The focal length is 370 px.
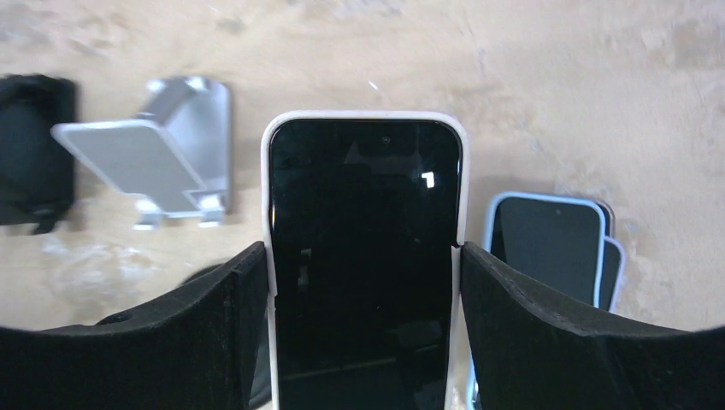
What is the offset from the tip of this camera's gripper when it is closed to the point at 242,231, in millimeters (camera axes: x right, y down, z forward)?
(-100, 1, 147)

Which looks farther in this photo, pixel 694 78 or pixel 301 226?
pixel 694 78

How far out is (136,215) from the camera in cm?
30.5

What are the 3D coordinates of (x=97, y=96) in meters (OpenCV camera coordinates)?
(-0.237, -0.099, 0.319)

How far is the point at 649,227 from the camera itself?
274 millimetres

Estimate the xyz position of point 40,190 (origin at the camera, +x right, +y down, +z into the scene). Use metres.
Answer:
(-0.257, -0.017, 0.287)

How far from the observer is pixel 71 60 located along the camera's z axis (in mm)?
325

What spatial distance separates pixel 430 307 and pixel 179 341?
0.300 ft

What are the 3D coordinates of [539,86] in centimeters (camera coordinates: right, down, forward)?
(13.4, -9.9, 29.2)

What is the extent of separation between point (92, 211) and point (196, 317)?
0.980 feet

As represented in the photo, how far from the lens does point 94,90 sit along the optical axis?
1.049 feet

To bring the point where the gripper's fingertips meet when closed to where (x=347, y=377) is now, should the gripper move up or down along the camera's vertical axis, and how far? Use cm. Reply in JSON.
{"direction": "down", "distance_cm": 5.0}

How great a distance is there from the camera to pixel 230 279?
103 millimetres

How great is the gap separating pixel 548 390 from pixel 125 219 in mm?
333

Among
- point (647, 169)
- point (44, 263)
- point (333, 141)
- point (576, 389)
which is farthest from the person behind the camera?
point (44, 263)

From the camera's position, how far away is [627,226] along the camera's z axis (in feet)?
0.90

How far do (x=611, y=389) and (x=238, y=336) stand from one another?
3.55 inches

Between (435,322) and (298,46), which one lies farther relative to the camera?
(298,46)

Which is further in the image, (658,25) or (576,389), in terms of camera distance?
(658,25)

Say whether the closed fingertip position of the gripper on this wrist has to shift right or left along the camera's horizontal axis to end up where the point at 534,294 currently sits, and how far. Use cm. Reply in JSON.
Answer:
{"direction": "right", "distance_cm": 4.2}

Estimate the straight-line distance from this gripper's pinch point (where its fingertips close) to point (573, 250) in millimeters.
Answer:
170

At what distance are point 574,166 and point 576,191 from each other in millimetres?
19

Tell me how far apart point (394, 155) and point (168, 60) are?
0.28m

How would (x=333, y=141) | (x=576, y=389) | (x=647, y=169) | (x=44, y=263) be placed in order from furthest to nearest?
(x=44, y=263) → (x=647, y=169) → (x=333, y=141) → (x=576, y=389)

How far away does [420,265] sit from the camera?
0.451 ft

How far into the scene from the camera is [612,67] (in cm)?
28.9

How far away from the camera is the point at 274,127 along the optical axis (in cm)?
12.9
